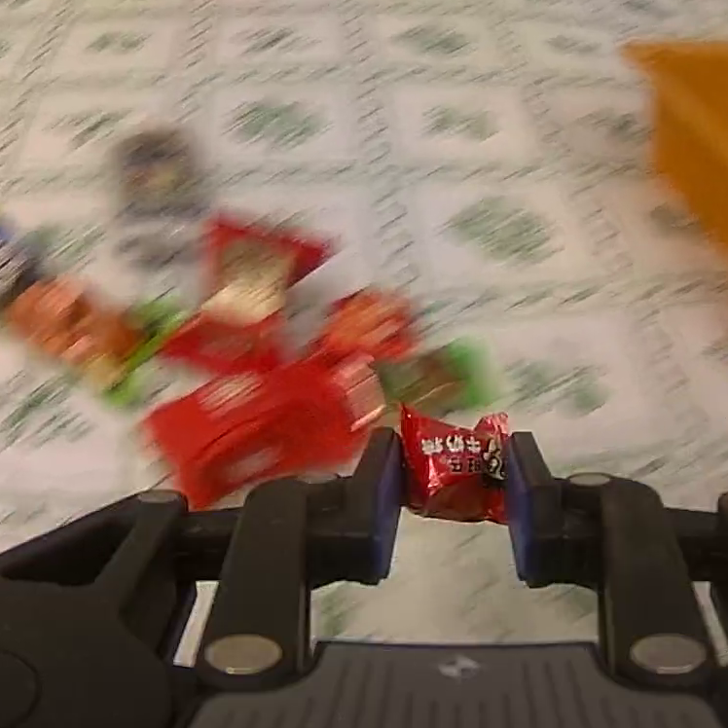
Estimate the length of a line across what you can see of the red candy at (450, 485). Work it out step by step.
Actual span ≈ 1.9 cm
Edges: (449, 519), (454, 425)
Apparent span = sqrt((454 - 449)^2 + (519 - 425)^2) = 94 px
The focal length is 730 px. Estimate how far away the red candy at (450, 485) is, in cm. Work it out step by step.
Depth = focal length * actual span / apparent span = 730 * 1.9 / 94 = 14.8 cm
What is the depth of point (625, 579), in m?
0.074
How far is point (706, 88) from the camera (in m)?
0.388
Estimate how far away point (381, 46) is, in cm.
43.1
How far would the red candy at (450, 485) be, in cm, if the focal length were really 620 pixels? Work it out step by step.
Depth = focal length * actual span / apparent span = 620 * 1.9 / 94 = 12.5 cm
